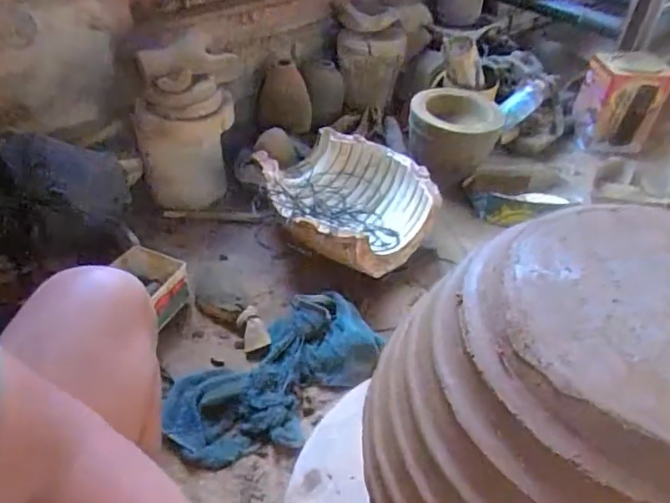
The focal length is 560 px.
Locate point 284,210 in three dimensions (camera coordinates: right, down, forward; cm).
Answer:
(-9.3, -7.3, 100.8)

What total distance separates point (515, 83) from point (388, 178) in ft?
1.706

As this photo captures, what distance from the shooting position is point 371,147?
3.973 ft

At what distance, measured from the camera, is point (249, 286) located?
108.9cm

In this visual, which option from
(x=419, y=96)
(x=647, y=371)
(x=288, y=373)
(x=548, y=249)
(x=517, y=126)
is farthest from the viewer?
(x=517, y=126)

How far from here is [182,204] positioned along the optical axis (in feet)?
3.954

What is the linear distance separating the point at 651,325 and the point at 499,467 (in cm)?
10.3

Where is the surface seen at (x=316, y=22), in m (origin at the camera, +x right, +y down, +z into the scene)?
(-0.045, -0.557, 1.358)

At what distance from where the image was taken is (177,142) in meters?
1.141

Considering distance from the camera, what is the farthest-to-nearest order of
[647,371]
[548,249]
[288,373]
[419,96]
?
[419,96] > [288,373] > [548,249] > [647,371]

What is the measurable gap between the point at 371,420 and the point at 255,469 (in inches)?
20.19

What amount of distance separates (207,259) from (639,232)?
36.73 inches

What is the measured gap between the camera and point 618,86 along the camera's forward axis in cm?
140.1

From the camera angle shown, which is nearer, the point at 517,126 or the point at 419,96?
the point at 419,96

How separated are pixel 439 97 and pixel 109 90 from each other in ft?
2.343

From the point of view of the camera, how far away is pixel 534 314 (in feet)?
0.929

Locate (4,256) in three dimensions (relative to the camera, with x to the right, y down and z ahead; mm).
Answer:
(-607, 8, 1002)

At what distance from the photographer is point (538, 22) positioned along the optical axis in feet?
5.506

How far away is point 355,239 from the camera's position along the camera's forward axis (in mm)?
991

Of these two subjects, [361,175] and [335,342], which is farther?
[361,175]

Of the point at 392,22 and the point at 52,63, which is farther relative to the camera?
the point at 392,22

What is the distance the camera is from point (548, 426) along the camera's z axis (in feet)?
0.844

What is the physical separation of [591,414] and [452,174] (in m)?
1.118
